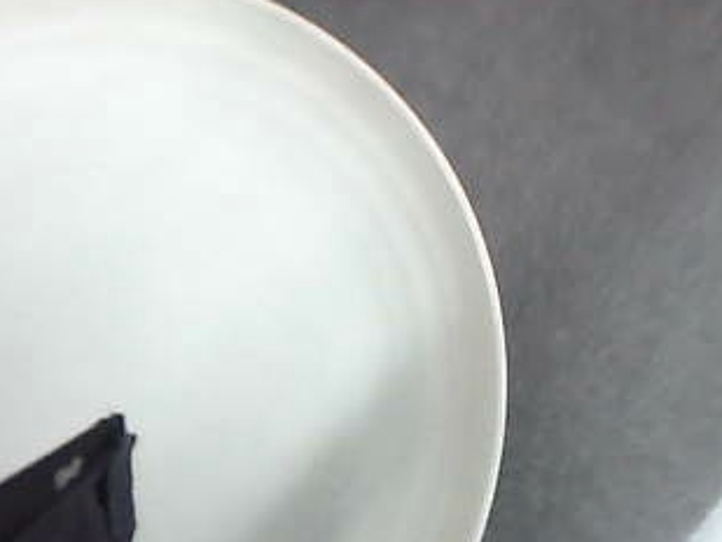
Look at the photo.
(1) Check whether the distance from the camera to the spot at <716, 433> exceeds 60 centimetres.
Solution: no
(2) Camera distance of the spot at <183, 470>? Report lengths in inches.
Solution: about 10.5 inches
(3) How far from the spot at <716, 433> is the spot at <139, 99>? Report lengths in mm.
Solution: about 171 millimetres
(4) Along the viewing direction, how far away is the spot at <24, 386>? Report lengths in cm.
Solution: about 27.5 centimetres
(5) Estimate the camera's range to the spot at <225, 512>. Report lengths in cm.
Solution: about 26.5 centimetres
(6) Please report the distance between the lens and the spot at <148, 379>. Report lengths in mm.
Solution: about 272 millimetres
